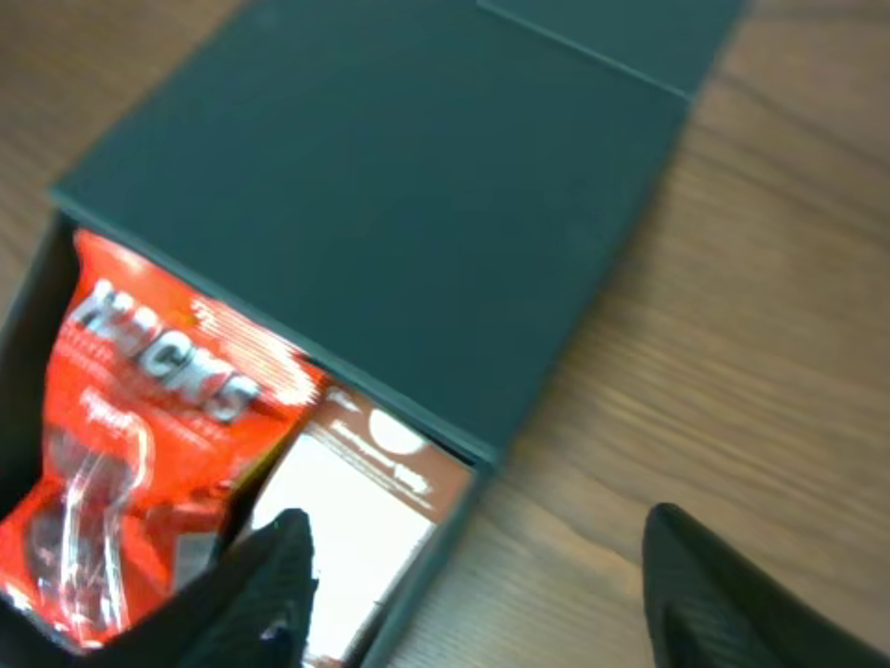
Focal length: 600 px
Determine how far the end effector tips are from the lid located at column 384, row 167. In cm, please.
18.0 cm
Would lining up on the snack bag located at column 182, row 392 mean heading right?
nope
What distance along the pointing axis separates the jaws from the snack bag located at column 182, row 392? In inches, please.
5.0 in
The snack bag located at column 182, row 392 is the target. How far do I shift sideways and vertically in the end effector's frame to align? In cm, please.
left by 11.2 cm / down by 4.7 cm
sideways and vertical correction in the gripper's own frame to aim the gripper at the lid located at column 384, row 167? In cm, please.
left by 3.6 cm / up by 3.0 cm
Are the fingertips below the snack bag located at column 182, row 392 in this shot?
yep
